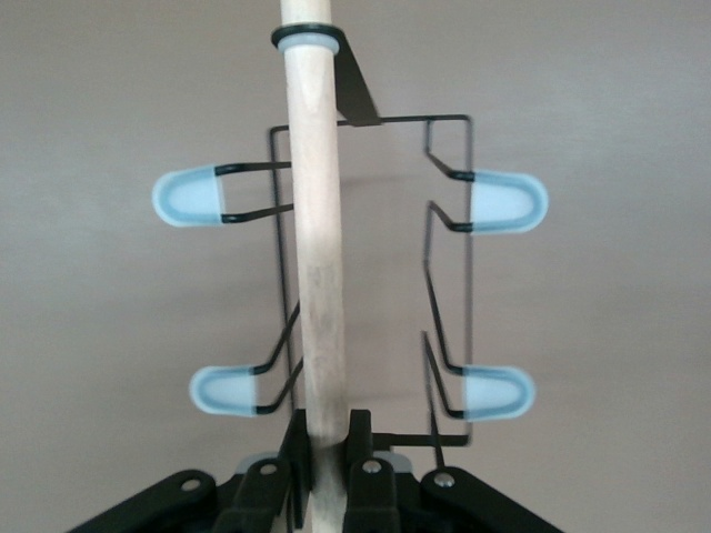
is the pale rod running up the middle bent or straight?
it's straight

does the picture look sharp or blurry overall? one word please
blurry

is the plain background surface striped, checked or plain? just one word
plain

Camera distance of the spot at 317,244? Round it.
13 centimeters

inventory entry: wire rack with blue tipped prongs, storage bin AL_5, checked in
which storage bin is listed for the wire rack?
the wire rack is listed in storage bin AL_5.

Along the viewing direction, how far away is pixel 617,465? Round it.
48 centimeters

